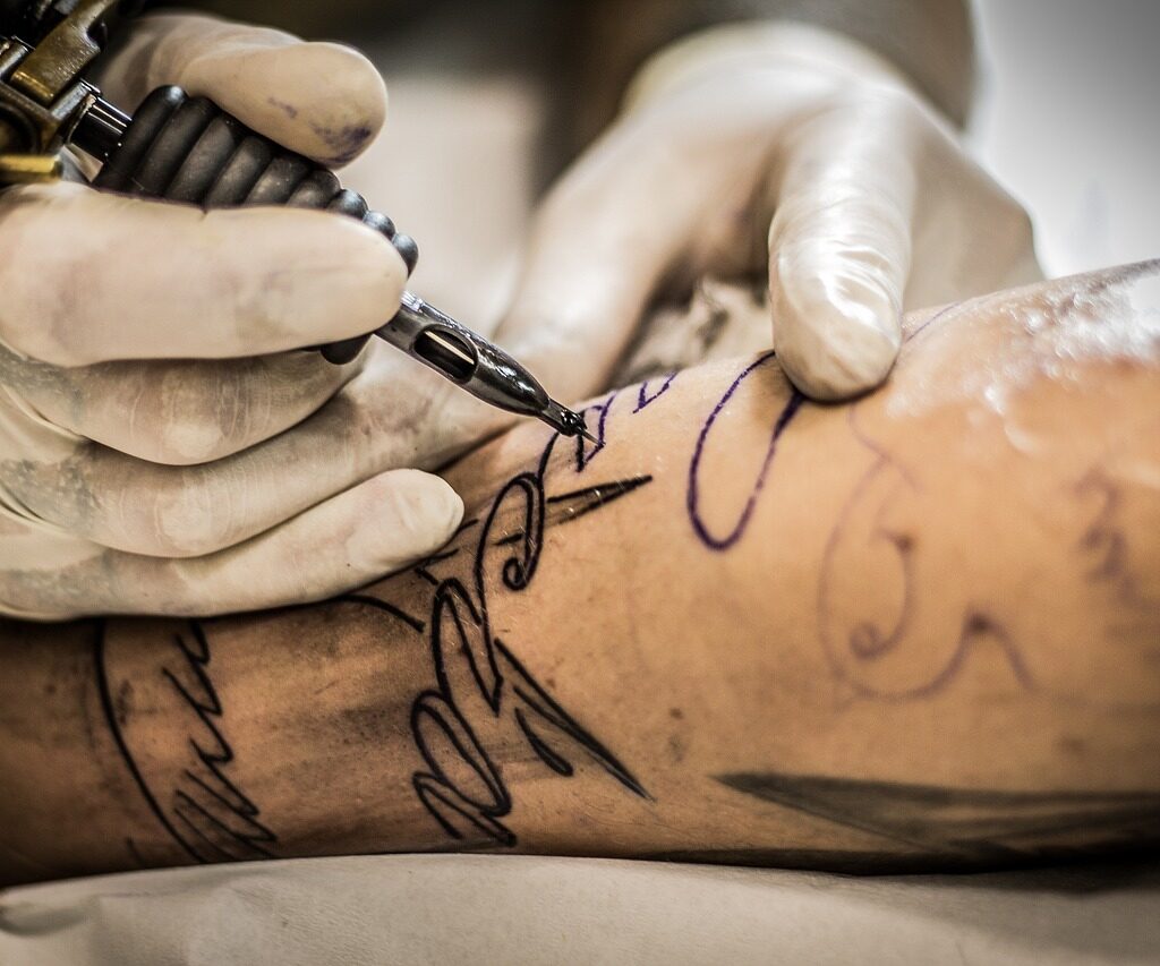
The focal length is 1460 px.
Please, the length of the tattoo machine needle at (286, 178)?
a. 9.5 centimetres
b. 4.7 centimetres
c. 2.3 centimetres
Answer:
a
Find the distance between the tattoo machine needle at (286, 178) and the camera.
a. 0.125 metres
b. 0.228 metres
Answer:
b
